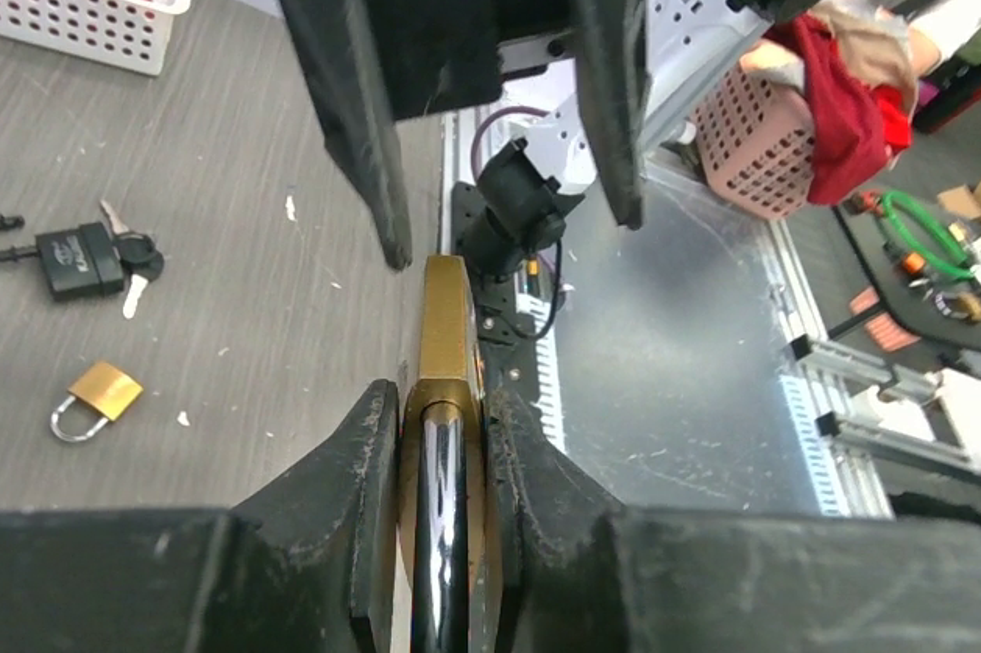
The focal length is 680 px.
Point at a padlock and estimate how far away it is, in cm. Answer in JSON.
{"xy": [103, 387], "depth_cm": 45.9}
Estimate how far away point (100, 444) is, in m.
0.45
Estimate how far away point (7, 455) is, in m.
0.42
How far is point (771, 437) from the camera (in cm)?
76.4
